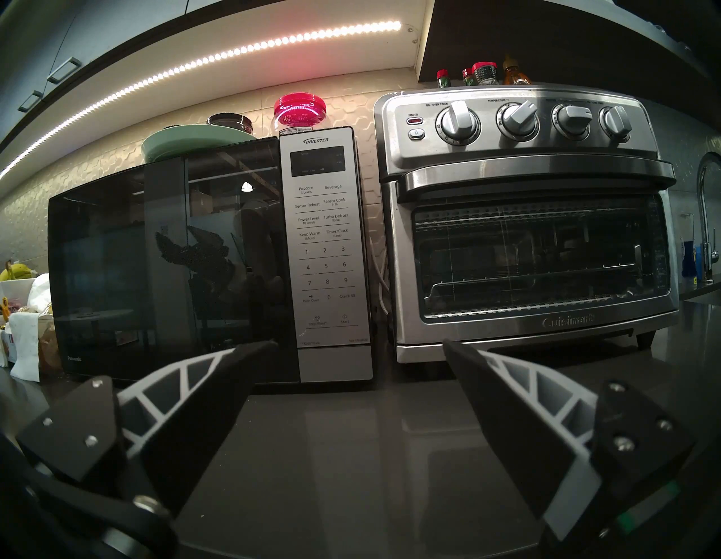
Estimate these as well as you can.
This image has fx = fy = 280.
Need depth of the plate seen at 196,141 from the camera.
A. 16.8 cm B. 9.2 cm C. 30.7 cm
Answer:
C
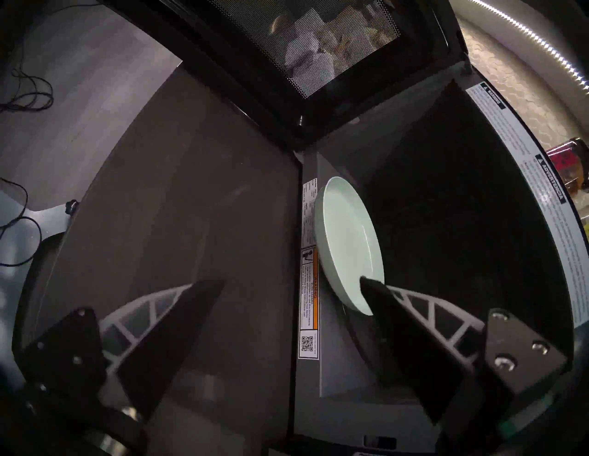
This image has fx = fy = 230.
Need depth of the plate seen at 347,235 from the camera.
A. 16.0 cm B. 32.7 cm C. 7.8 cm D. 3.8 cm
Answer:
B
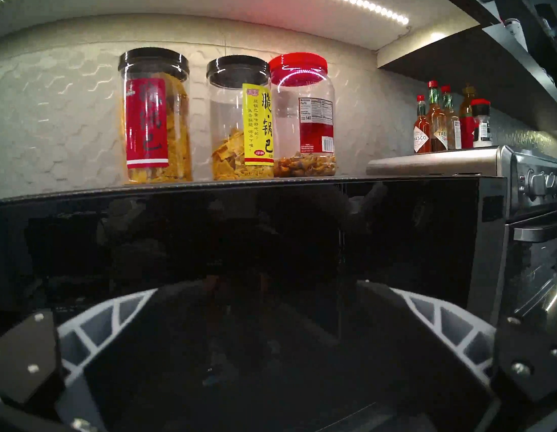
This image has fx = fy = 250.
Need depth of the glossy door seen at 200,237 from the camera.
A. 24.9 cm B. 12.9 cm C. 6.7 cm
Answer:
B
